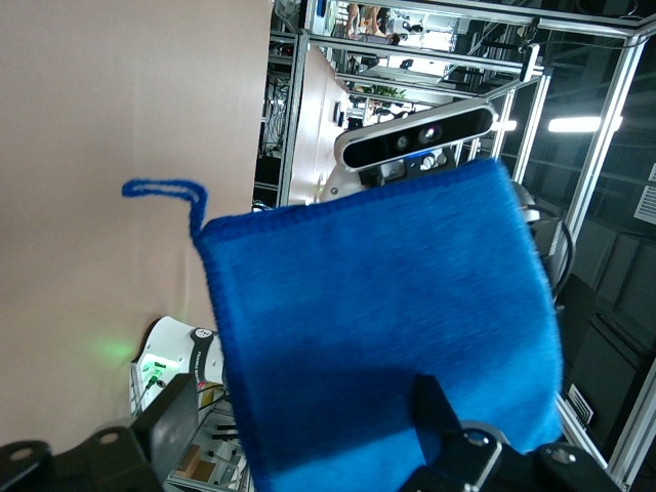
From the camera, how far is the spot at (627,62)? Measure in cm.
115.7 cm
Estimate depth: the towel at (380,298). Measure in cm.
15.3 cm
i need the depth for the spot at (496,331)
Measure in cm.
15.7 cm
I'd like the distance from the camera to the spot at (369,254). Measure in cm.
15.4 cm
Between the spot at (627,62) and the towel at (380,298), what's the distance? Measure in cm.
143.5 cm
